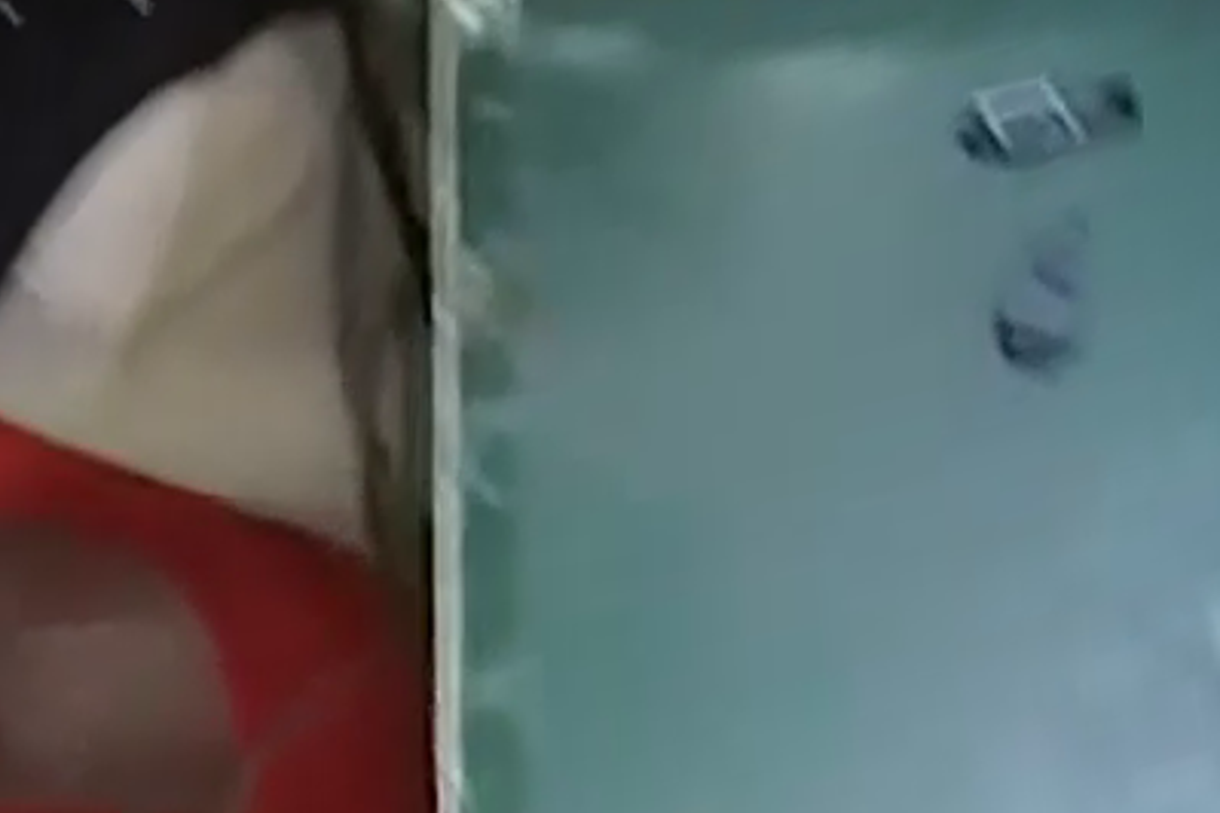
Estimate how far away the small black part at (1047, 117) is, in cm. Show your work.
Edge pixels: (956, 141), (1138, 95)
Real span ≈ 4.0 cm
Span in pixels = √((1138 − 956)² + (141 − 95)²) = 188 px
Focal length ≈ 2020 px
Distance = focal length × real span / span in pixels = 2020 × 4.0 / 188 = 43.0 cm
